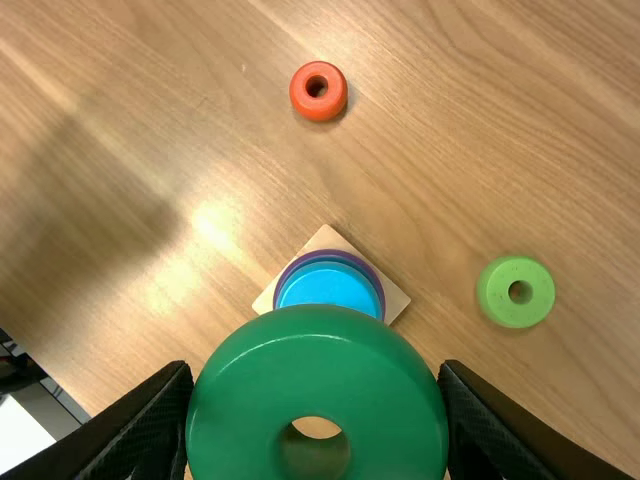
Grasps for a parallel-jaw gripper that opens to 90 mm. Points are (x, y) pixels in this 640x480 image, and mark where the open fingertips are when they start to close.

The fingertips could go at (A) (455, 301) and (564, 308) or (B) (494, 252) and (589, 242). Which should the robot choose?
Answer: A

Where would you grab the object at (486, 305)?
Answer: [[497, 338], [523, 243]]

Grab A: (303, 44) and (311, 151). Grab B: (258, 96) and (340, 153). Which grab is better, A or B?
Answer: A

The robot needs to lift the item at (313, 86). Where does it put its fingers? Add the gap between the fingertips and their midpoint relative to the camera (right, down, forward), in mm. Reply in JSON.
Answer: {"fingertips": [[277, 103], [360, 88]], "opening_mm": 65, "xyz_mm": [4, -112, 299]}

